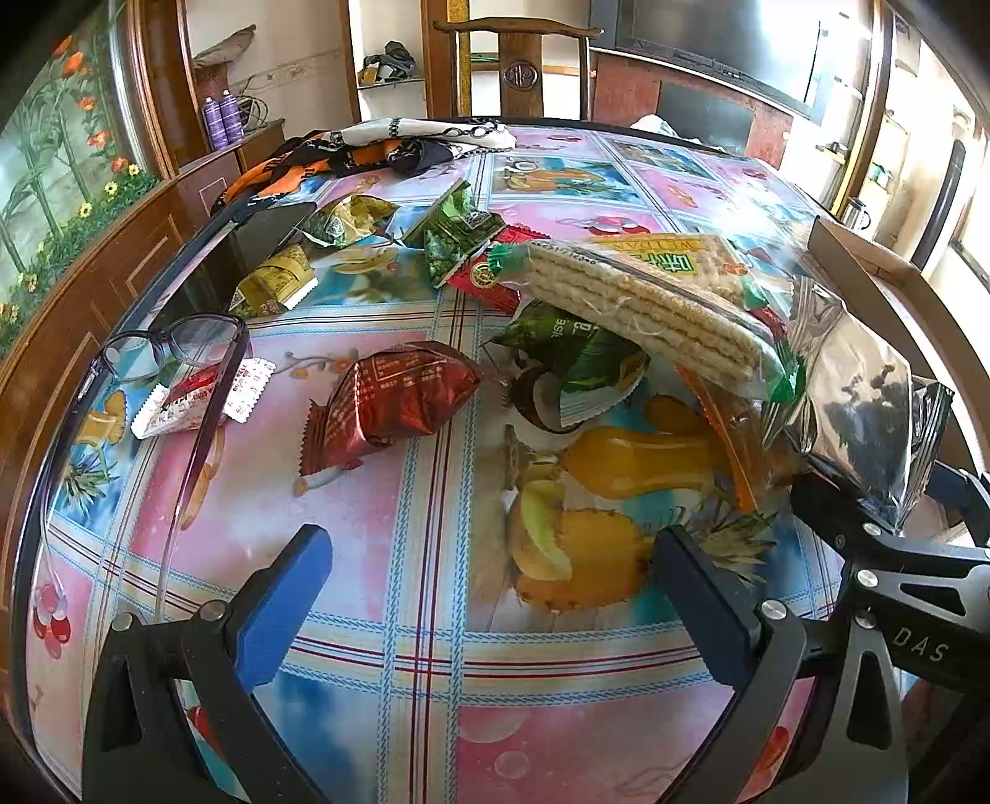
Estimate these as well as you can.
Input: I need the width of the dark red packet at pixel x=407, y=389. No need to be exact.
Output: My estimate is 3 cm.
Input: Need depth of the dark red packet at pixel x=407, y=389 from the camera. No need to be exact.
Output: 11 cm or so.
